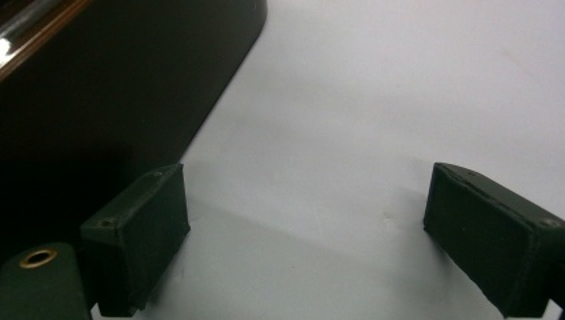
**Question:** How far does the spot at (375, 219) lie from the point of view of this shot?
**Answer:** 129 mm

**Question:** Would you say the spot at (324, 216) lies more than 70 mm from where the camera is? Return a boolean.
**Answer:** true

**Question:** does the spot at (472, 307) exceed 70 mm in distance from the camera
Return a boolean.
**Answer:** true

